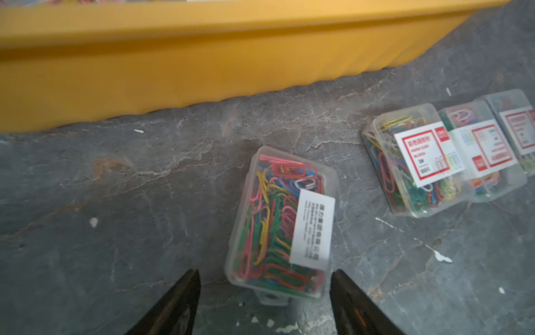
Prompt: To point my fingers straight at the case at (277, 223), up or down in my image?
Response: up

